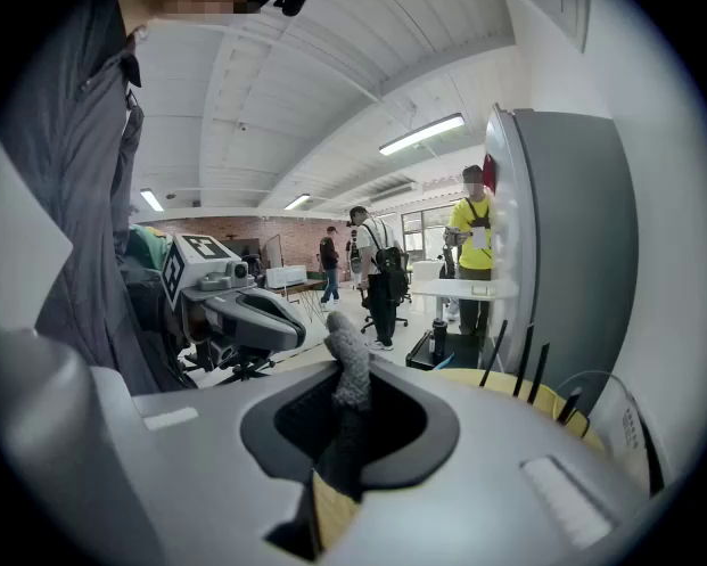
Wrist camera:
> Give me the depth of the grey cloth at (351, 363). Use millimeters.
94 mm
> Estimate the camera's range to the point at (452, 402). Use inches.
2.1 in
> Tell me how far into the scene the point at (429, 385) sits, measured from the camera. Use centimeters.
6.9 cm
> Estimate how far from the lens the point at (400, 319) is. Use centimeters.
241.6 cm
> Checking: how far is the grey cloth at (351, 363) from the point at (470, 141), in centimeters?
319.3 cm
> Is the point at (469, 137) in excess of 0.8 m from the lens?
Yes
